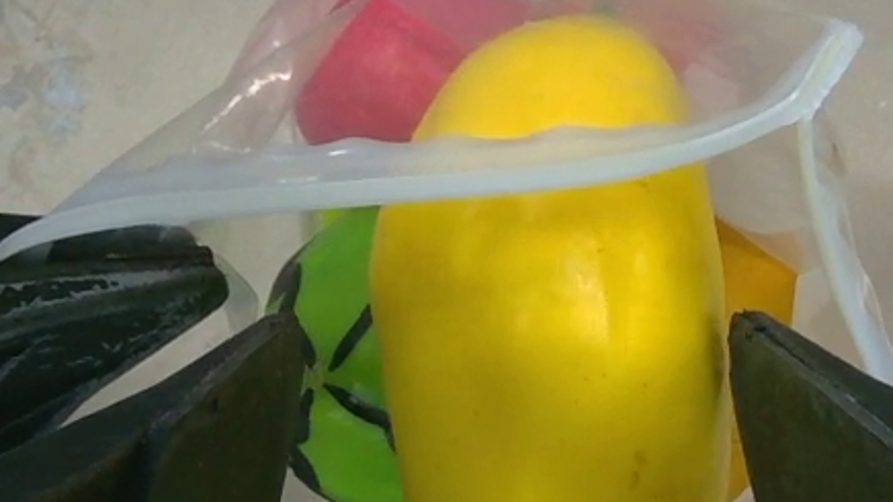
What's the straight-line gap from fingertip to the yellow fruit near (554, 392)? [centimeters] 1.4 centimeters
